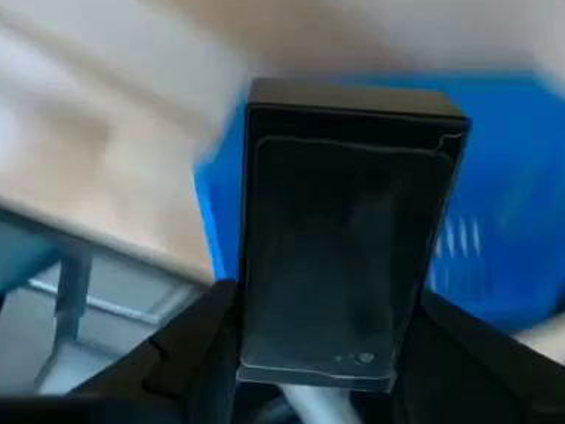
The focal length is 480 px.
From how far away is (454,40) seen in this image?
187mm

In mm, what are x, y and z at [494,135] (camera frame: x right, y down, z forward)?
(72, -26, 166)

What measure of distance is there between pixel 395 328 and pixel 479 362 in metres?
0.03

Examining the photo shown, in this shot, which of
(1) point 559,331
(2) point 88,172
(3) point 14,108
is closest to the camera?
(3) point 14,108

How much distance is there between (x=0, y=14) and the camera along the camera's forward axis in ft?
0.57

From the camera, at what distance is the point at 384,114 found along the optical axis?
7.4cm

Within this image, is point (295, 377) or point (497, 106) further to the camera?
point (497, 106)

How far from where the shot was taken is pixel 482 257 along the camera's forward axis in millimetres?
254

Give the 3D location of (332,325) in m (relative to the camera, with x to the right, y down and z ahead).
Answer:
(0.010, 0.022, 0.094)

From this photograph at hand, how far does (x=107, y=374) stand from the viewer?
0.211ft

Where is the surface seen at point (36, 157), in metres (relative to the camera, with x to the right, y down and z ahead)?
(-0.117, -0.026, 0.225)

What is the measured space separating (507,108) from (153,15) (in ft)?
0.44

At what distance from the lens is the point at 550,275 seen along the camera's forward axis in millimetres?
219

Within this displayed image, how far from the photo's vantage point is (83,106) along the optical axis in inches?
8.05

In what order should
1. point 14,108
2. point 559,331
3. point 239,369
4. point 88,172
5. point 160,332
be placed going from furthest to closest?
1. point 559,331
2. point 88,172
3. point 14,108
4. point 239,369
5. point 160,332

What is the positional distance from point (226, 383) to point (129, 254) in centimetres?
21.6

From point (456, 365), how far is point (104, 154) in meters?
0.19

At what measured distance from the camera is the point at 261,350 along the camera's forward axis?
0.321ft

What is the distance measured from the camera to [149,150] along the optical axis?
8.83 inches

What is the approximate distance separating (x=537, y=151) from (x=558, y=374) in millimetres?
118

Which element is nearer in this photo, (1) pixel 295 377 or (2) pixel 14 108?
(1) pixel 295 377

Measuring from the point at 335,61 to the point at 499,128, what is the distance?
0.218ft

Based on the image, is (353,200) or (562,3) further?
(562,3)
